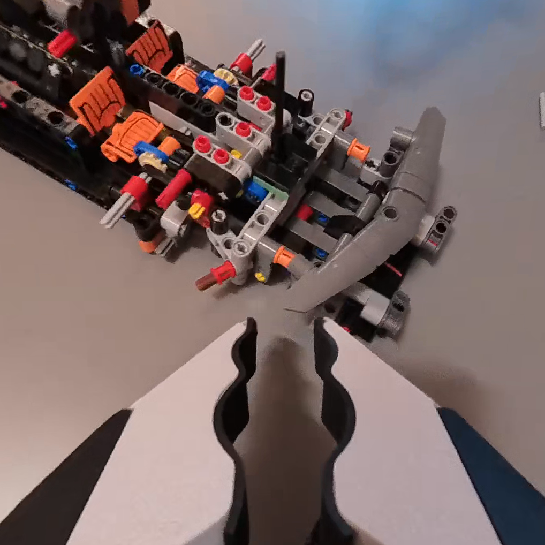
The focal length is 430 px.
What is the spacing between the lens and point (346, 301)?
7.35 inches

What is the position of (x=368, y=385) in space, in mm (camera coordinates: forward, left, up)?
(97, -23, -27)

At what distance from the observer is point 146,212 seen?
0.18m

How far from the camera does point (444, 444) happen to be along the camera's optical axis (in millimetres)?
78

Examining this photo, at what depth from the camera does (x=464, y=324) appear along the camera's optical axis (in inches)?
7.74

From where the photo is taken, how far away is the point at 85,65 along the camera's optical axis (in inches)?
7.97

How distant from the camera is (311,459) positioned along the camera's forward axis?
16.0cm

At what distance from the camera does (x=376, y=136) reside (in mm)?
242

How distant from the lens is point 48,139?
19.6cm

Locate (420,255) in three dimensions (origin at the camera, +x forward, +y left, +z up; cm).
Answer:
(21.2, -7.2, 0.5)

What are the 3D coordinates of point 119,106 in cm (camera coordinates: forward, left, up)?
(20.0, 6.2, 6.3)

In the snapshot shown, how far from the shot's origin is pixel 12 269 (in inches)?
7.23
